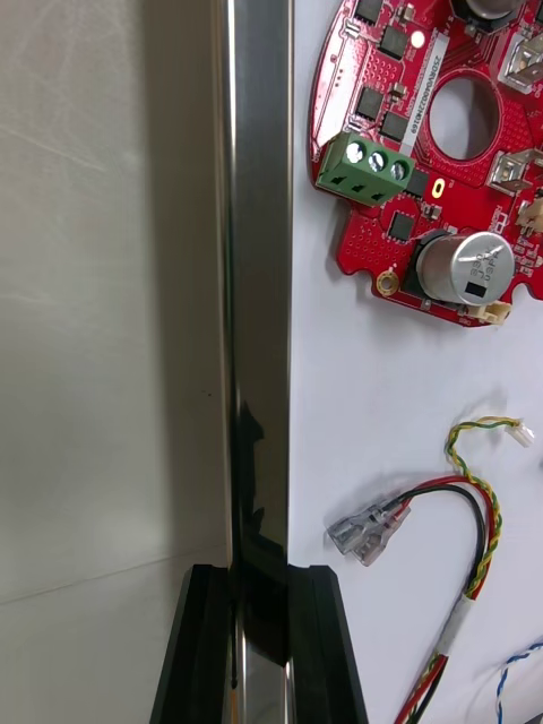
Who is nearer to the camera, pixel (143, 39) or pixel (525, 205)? pixel (143, 39)
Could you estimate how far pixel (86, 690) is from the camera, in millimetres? 119
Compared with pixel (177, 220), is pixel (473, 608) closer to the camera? Nope.
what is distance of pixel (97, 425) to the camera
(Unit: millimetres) 102
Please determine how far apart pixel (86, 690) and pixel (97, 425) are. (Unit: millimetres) 76
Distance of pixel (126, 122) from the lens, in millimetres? 88
